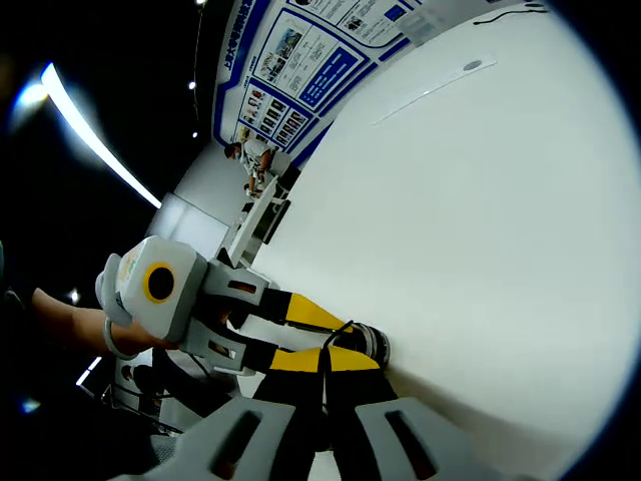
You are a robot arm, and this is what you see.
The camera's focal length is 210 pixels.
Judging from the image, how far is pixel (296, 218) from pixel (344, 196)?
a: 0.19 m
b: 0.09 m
a
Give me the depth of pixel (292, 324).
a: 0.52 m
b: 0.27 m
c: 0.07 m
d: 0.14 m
d
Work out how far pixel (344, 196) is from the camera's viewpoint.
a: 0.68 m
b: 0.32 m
b
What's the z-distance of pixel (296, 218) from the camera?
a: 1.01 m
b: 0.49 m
b
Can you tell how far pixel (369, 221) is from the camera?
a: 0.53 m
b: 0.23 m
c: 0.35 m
b
